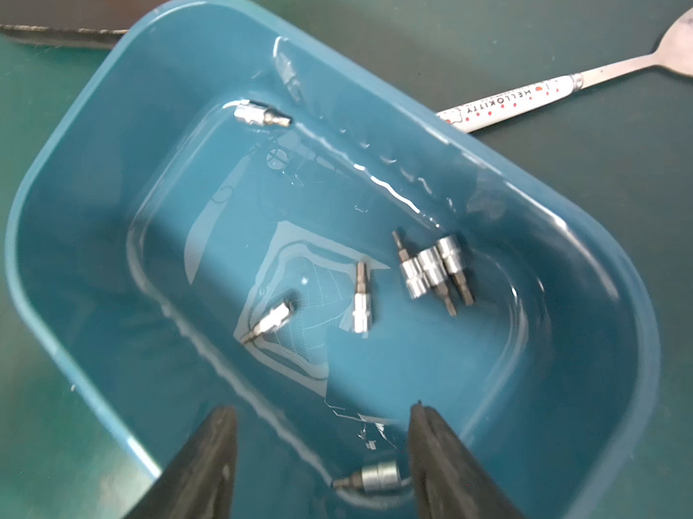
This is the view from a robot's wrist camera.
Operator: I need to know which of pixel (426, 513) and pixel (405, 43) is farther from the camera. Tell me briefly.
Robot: Of the pair pixel (426, 513) and pixel (405, 43), the one farther out is pixel (405, 43).
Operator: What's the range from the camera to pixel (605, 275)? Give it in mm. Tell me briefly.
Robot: Measured from the camera, pixel (605, 275) is 123 mm away.
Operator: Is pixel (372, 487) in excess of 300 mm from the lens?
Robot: No.
